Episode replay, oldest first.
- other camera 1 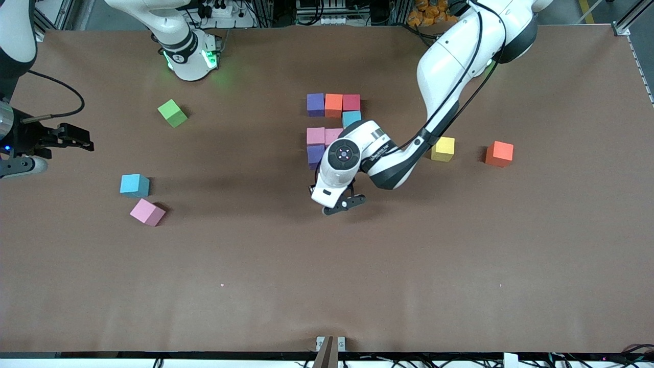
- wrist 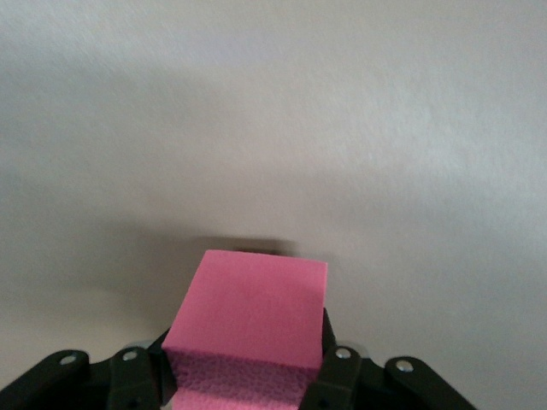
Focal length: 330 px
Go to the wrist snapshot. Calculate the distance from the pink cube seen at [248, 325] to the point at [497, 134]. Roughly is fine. Estimated: 6 inches.
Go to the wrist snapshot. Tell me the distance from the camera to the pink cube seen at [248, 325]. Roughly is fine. Its depth is about 5 inches.
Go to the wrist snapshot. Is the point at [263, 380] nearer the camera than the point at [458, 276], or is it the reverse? That's the point at [263, 380].
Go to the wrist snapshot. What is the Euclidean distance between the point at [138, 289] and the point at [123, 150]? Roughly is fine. I get 3 inches.
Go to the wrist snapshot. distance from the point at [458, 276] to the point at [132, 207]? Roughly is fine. About 8 inches apart.
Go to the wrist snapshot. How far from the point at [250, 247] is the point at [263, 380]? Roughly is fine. About 3 inches apart.
